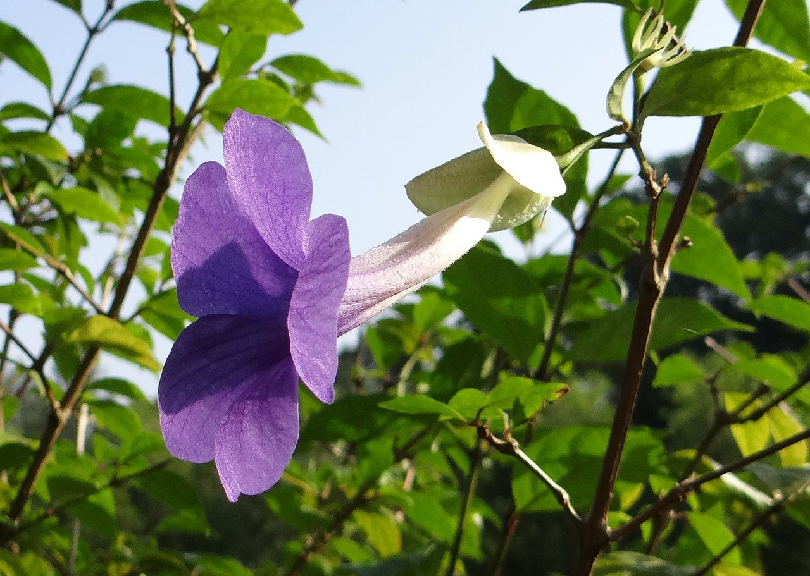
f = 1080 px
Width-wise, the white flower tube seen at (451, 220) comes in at 1.2 cm.
